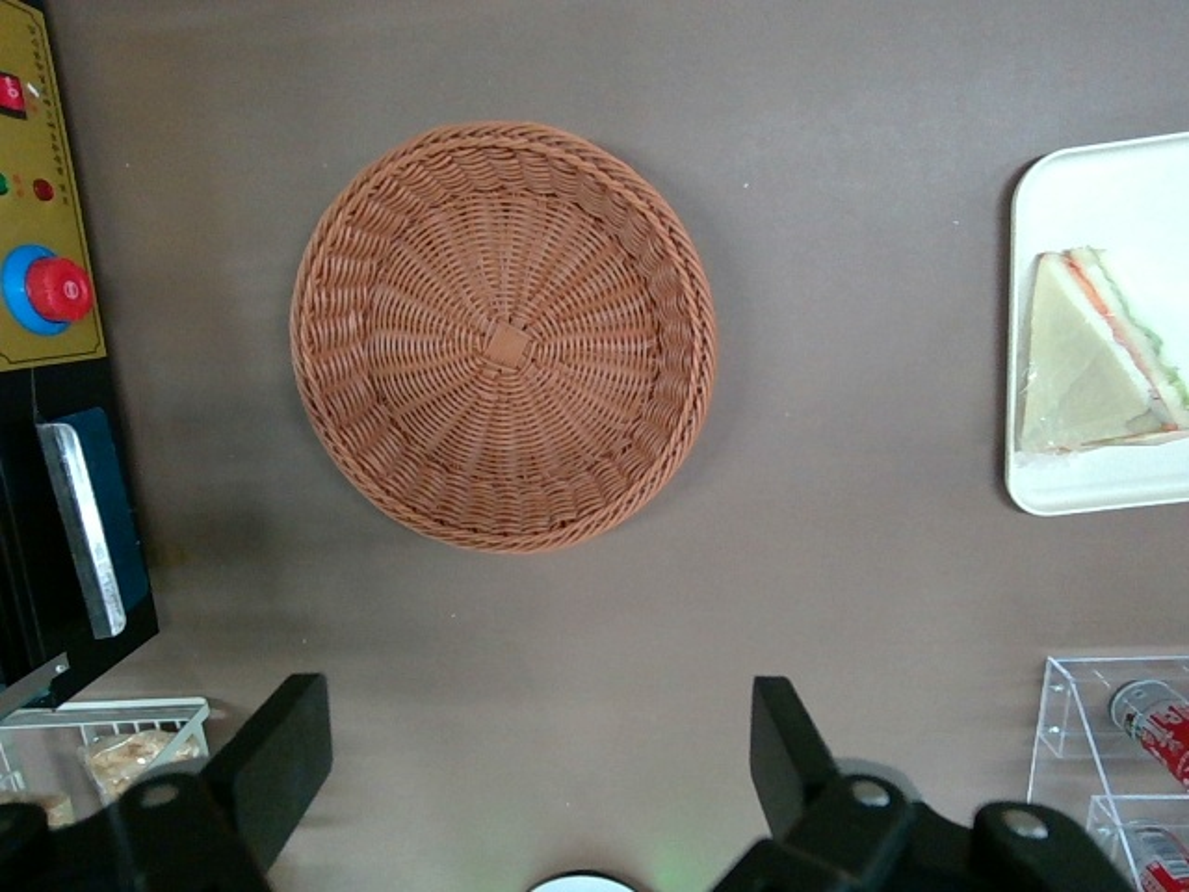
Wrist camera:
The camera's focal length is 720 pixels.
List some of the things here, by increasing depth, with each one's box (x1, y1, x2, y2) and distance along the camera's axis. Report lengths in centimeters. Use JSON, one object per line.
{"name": "wrapped triangle sandwich", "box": [1018, 247, 1189, 452], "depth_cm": 47.7}
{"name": "white rectangular tray", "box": [1005, 134, 1189, 515], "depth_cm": 49.5}
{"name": "black and yellow machine", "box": [0, 0, 158, 715], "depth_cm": 49.9}
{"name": "brown wicker basket", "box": [292, 123, 715, 552], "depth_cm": 52.7}
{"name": "packaged bread", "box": [80, 730, 203, 803], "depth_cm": 61.9}
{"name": "clear acrylic rack", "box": [1027, 656, 1189, 888], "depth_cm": 62.1}
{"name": "white plastic basket", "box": [0, 697, 210, 818], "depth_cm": 66.2}

